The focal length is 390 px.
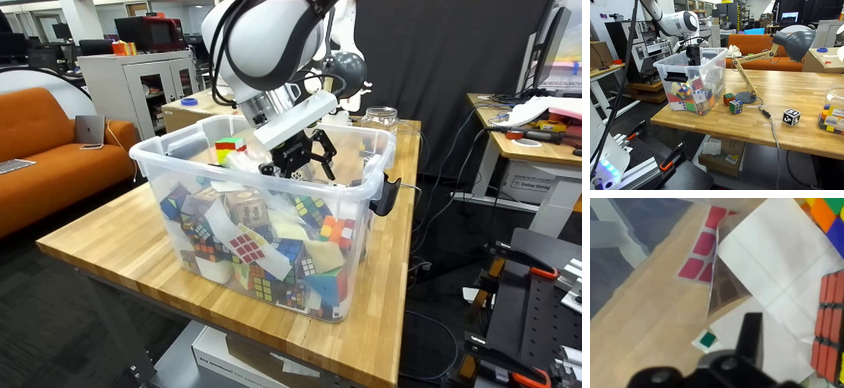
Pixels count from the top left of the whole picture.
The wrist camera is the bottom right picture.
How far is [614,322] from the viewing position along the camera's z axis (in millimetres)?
501

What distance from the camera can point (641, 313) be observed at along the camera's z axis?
0.474 m

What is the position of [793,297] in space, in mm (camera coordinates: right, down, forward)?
(45, 3, 222)

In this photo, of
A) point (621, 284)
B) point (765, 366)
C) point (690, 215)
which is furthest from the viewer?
point (621, 284)

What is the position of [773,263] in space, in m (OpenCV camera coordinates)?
(0.033, -0.017, 0.223)

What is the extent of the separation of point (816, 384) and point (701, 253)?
11.1 centimetres

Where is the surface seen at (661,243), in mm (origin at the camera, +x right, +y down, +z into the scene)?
(-58, -54, 441)

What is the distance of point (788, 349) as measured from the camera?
222 millimetres

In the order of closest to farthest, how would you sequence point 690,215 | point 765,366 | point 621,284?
point 765,366 → point 690,215 → point 621,284

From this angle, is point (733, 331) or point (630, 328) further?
point (630, 328)

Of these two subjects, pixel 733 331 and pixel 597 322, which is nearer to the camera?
pixel 733 331

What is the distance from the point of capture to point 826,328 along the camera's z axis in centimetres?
19.1

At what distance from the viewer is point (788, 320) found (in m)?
0.224

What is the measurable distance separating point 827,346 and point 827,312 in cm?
1.7

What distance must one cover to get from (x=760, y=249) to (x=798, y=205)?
3.4cm

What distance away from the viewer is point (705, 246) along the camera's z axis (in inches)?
9.89

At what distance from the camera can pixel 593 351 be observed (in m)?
0.529

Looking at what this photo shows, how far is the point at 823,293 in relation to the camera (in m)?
0.209

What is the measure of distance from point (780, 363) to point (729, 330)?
3.4cm

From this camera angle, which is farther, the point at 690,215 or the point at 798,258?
the point at 690,215

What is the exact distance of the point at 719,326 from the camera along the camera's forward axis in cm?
22.4

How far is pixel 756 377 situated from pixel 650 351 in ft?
1.242

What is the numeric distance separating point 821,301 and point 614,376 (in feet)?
1.204
